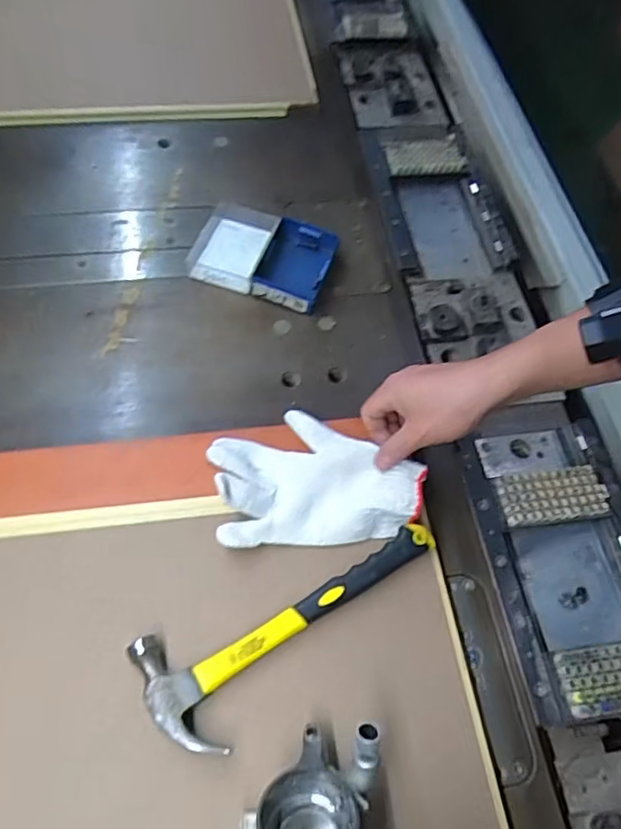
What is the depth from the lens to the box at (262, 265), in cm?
68.2
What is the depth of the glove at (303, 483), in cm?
52.7
